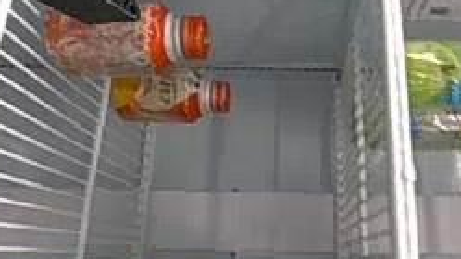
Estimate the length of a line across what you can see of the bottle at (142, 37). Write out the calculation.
Actual size ≈ 13.1 cm
Endpoints: (47, 42), (208, 35)
Size in the image = √((208 - 47)² + (42 - 35)²) = 161 px
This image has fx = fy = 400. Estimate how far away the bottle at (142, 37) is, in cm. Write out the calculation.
Distance = focal length · actual size / size in the image = 400 · 13.1 / 161 = 32.5 cm
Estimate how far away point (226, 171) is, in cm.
61.1
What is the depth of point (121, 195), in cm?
57.1
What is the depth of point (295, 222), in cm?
57.7
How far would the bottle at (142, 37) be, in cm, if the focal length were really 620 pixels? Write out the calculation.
Distance = focal length · actual size / size in the image = 620 · 13.1 / 161 = 50.4 cm
